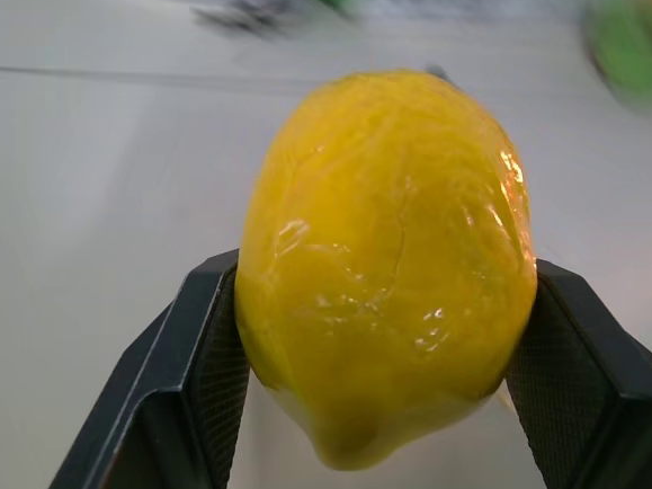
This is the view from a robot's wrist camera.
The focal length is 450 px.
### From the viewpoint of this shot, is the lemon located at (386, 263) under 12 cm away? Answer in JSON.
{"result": true}

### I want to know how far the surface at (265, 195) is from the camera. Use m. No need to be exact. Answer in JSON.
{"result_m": 0.07}

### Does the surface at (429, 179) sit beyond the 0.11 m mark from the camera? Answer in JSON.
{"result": false}

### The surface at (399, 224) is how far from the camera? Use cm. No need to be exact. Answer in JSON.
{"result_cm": 6}

